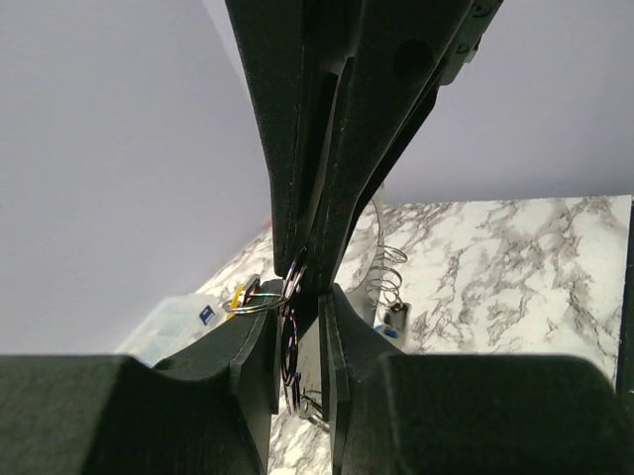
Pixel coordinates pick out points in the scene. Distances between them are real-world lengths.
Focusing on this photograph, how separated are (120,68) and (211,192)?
0.283m

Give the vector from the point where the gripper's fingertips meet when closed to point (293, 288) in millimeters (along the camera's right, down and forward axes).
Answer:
(-2, -4, -24)

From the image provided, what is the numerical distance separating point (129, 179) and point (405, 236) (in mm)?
514

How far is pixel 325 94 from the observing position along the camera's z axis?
8.8cm

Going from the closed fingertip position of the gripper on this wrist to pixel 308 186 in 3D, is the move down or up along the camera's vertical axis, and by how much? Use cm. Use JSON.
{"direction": "up", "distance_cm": 3.4}

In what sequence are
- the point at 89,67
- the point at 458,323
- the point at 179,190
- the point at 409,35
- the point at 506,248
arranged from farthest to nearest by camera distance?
the point at 179,190, the point at 89,67, the point at 506,248, the point at 458,323, the point at 409,35

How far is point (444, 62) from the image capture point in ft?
0.348

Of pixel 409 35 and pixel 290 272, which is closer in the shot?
pixel 409 35

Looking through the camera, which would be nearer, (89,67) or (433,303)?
(433,303)

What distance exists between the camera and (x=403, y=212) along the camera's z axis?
2.539 feet

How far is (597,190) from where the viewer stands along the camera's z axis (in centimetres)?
61.8

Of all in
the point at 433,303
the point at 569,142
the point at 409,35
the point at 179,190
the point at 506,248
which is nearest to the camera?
the point at 409,35

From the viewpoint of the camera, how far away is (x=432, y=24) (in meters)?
0.068

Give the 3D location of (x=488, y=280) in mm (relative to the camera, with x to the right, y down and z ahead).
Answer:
(228, 52, 524)

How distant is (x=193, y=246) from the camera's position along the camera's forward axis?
32.16 inches

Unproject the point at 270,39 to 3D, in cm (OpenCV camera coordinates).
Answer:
(-1.0, -4.1, 7.7)

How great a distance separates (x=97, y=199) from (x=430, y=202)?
62.9 centimetres

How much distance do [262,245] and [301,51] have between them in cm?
81.9

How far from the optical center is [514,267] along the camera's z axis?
52.6 centimetres

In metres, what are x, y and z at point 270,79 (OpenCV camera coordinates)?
(-0.011, -0.035, 0.084)

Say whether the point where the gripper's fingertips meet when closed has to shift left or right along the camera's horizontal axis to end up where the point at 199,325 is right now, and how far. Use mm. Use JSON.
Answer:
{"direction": "left", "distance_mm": 194}

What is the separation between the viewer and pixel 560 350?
1.310 ft

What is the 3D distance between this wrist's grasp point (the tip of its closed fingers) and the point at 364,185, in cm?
6.3

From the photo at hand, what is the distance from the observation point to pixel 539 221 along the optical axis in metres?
0.594

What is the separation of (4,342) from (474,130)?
826 millimetres

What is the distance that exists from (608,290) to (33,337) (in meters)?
0.805
